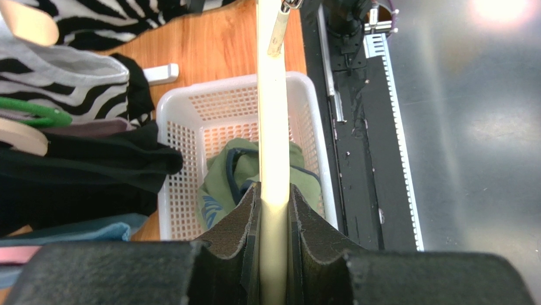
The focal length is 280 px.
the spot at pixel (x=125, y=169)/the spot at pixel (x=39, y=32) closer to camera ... the spot at pixel (x=39, y=32)
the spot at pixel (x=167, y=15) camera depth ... 62.2 centimeters
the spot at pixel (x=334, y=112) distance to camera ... 55.5 centimeters
